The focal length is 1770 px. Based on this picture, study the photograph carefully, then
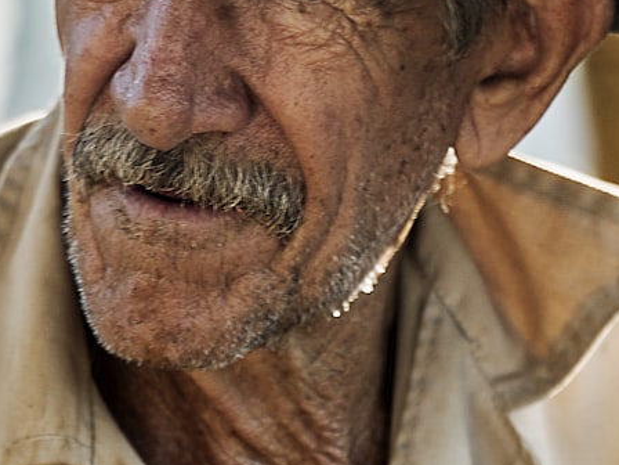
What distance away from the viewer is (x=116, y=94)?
244 cm

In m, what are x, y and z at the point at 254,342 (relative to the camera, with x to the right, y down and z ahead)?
(-0.08, 0.16, 2.59)

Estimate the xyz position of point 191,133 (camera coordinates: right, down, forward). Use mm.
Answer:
(-163, -137, 2449)

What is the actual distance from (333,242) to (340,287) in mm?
79

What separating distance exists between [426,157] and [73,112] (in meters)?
0.59

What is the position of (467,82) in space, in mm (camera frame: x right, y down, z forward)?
(249, -237, 2824)

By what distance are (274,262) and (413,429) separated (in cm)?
51

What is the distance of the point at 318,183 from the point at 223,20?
0.95 feet

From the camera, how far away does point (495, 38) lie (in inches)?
111

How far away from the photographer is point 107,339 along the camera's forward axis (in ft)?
8.21

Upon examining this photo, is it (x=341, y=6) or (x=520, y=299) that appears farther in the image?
(x=520, y=299)

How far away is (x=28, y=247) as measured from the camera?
2.70 m

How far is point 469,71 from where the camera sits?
281cm

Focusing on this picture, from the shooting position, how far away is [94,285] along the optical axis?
2.52m

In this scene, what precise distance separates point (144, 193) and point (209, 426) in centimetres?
51

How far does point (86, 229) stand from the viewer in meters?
2.53

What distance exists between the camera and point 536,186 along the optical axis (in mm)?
3149

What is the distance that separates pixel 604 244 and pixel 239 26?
34.6 inches

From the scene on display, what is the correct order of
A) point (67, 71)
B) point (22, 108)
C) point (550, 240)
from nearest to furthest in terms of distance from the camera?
point (67, 71), point (550, 240), point (22, 108)

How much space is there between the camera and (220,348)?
100 inches

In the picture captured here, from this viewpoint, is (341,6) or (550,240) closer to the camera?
(341,6)

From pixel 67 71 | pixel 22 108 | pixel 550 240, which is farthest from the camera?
pixel 22 108
